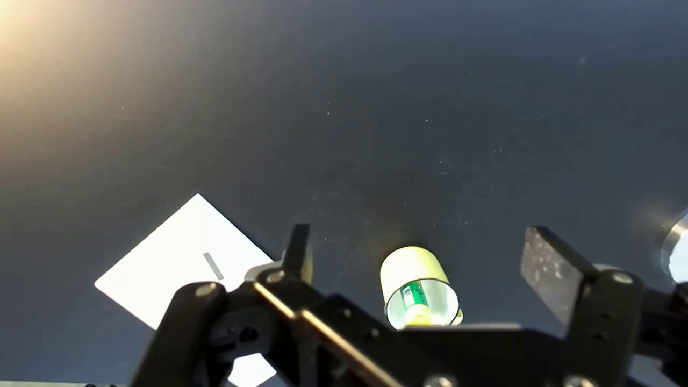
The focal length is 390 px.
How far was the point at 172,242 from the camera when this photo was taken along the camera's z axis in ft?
1.759

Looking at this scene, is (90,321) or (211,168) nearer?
(211,168)

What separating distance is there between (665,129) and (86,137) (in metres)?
0.725

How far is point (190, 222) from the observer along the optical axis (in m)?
0.526

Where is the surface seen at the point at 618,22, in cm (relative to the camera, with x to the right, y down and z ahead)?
(31.3, -19.9, 45.3)

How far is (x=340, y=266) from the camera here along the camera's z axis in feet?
1.872

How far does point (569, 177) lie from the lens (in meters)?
0.532

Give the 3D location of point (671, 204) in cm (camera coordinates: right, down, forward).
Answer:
(46.1, 1.3, 56.0)

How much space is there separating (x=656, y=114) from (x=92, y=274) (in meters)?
0.781

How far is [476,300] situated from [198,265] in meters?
0.418

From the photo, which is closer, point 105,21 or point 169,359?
point 169,359

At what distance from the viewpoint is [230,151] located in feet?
1.606

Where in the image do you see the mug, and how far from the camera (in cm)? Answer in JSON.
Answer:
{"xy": [410, 263], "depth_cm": 52.0}

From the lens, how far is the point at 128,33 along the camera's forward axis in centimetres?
42.7

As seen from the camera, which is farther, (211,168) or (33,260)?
(33,260)

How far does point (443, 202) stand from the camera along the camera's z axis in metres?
0.536

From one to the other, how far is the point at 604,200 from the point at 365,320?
582mm

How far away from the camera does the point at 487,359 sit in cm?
8.7
